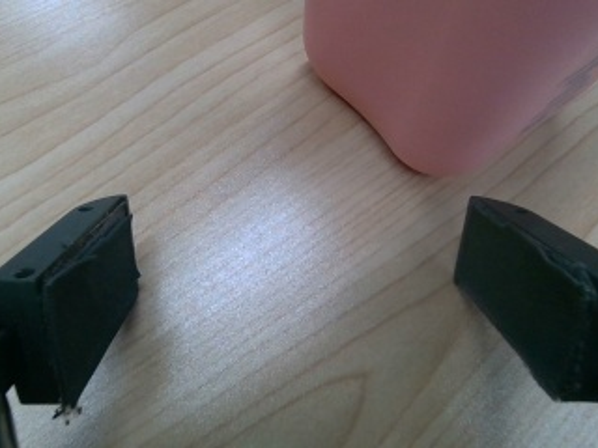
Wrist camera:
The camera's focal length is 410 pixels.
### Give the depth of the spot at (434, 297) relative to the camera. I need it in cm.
10.3

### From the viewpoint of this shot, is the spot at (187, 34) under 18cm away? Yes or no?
Yes.

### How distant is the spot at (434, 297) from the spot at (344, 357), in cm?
2.7

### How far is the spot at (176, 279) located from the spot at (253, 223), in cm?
2.4

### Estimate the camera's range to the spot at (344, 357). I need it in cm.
9.5

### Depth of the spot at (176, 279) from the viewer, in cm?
9.9

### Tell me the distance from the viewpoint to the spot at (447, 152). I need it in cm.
9.9

